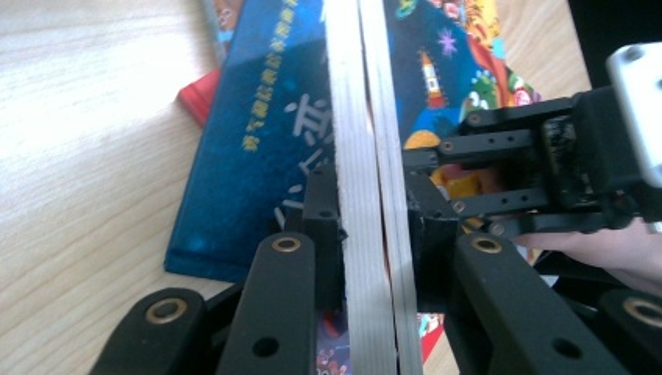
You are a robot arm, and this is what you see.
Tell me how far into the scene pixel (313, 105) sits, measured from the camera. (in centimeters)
The camera is 18.8 cm from pixel (313, 105).

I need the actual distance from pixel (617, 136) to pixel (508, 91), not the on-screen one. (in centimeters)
Around 18.3 cm, point to point.

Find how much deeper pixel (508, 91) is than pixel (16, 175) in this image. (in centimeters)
The gap is 15.7 cm.

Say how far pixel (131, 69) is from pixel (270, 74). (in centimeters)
Roughly 6.8 cm.

